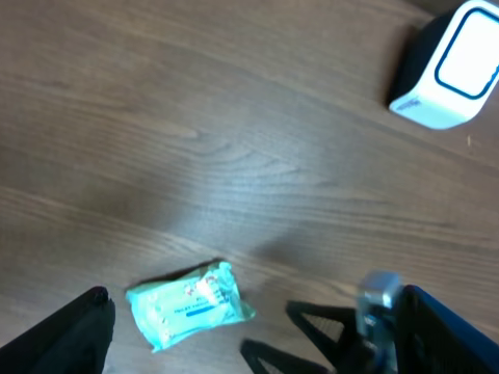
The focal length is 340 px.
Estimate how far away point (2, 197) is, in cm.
35.1
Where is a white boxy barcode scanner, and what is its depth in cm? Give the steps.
Location: (462, 51)
Edge pixels: (415, 41), (493, 87)
Apparent size = sqrt((493 - 415)**2 + (87 - 41)**2) = 91 px
Actual size ~ 10.4 cm
Depth = focal length * actual size / apparent size = 340 * 10.4 / 91 = 38.9 cm
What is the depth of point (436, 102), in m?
0.39
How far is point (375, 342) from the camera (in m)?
0.24
